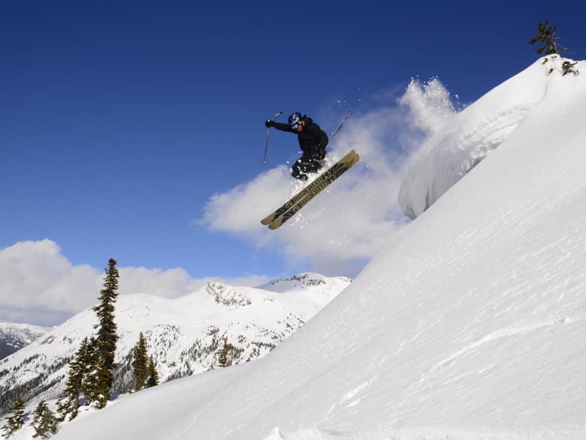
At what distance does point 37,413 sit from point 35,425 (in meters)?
1.75

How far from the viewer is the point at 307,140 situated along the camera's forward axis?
598 inches

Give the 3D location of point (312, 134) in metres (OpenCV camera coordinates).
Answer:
(0.86, -3.73, 15.05)

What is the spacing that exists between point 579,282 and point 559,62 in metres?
18.6

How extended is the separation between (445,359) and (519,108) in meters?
16.4

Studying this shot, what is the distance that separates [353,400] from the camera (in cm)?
373

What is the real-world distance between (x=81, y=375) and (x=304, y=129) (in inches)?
1238

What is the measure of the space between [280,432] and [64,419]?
32.6 m

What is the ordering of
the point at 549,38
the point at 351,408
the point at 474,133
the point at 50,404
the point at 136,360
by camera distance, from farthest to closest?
the point at 50,404
the point at 136,360
the point at 549,38
the point at 474,133
the point at 351,408

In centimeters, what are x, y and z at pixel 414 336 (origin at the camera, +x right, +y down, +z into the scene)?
(162, 155, 460)

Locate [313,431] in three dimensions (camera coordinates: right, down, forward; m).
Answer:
(0.19, 1.95, 3.19)

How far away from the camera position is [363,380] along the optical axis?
4134 millimetres

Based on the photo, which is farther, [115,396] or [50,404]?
[50,404]

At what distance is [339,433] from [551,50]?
24117 mm

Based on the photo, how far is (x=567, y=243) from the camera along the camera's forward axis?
15.2 ft

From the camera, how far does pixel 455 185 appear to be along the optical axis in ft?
47.5

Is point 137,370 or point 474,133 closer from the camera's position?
point 474,133

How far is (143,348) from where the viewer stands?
47.1 meters

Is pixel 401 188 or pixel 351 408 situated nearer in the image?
pixel 351 408

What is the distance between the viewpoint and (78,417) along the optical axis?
87.4ft

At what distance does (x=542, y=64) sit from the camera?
56.8 feet

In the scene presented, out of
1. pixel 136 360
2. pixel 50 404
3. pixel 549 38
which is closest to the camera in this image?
pixel 549 38

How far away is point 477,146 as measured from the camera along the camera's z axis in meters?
16.3
